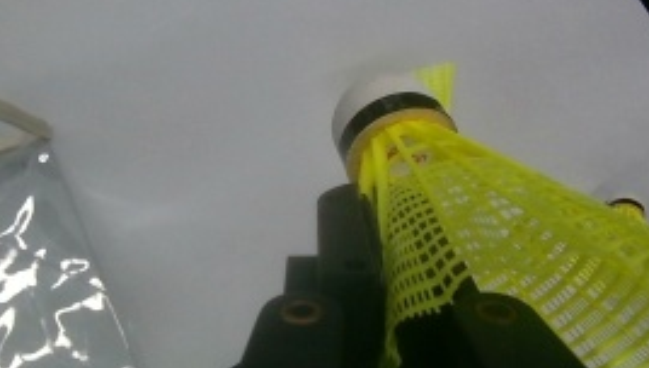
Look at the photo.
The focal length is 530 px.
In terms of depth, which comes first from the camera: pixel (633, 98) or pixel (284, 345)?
pixel (284, 345)
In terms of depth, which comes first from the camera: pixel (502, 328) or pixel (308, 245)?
pixel (502, 328)
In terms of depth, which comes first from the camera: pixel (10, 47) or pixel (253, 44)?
pixel (10, 47)
